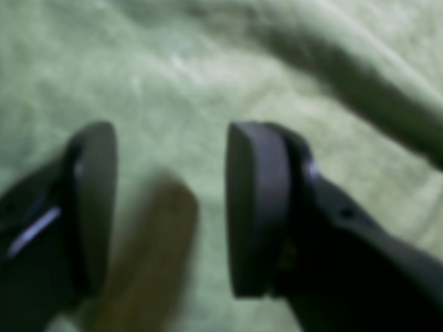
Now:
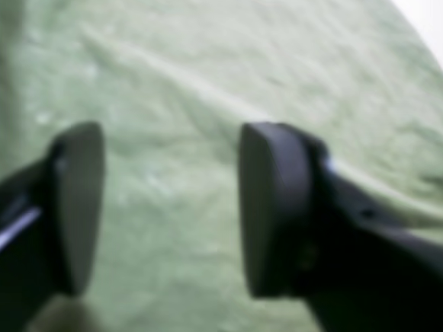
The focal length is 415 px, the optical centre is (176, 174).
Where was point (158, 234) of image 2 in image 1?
[182, 138]
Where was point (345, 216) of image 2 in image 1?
on the gripper
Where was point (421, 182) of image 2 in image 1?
out of view
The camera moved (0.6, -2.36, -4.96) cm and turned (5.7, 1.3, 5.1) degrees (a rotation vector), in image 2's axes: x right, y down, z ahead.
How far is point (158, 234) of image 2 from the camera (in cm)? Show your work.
Same point in image 1: (182, 138)
Lens distortion: small
Corrected for the turn = (182, 138) rotated by (-5.7, -1.3, -5.1) degrees = (171, 179)
Parallax in y = 179 - 234 = -55 px
Pixels from centre = 179 - 174 = 5 px
Depth = (focal length × move down - pixels from centre × move ahead) / parallax = (415 × (-2.36) - 5 × (-4.96)) / (-55) = (-979.4 - (-24.8)) / (-55) = -954.6 / (-55) = 17.4 cm
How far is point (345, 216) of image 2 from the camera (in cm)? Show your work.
Same point in image 1: it moves with the camera, so can't triangulate
Depth by eye ≈ 7.9 cm
